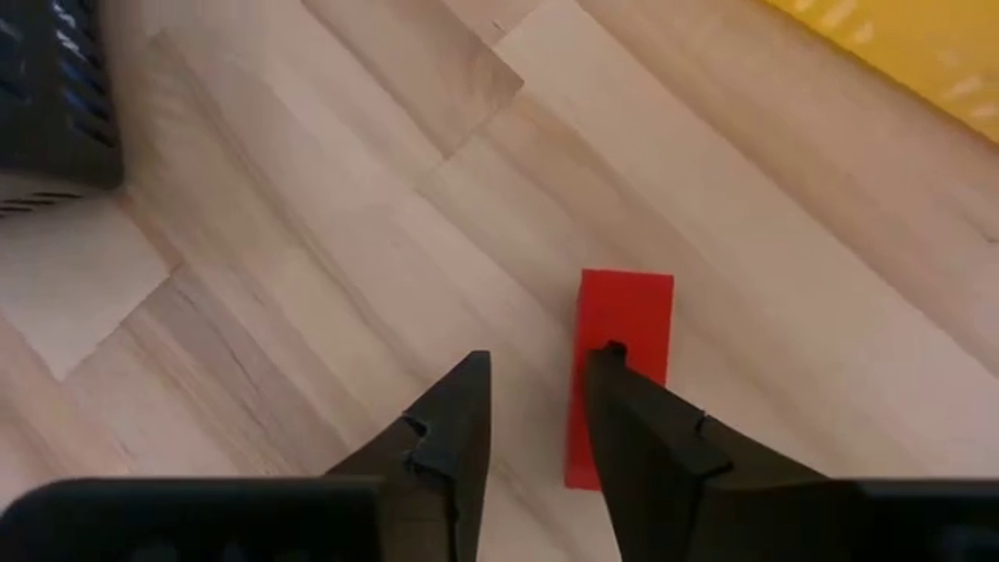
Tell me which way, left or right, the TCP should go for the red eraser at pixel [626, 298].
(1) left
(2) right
(2) right
